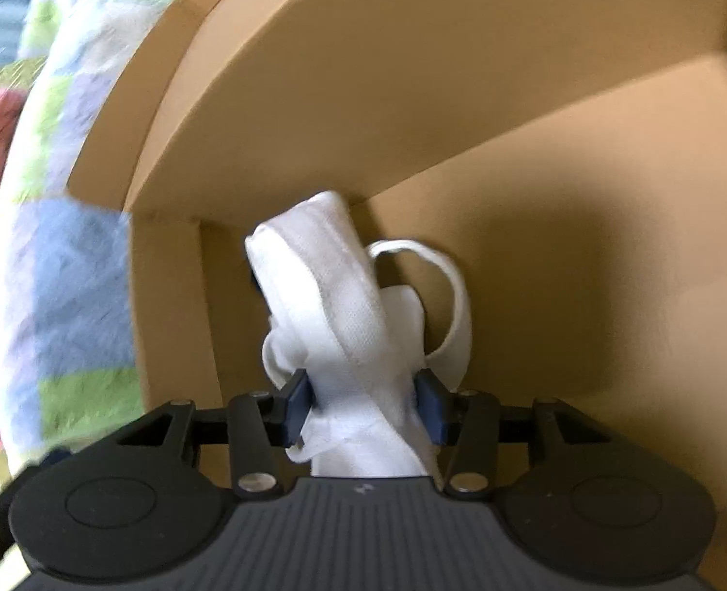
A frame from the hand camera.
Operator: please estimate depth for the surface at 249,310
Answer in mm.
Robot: I'd say 217 millimeters.
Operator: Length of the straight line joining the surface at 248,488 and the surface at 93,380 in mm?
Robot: 289 millimeters
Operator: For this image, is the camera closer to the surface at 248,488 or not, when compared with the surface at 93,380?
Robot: Yes
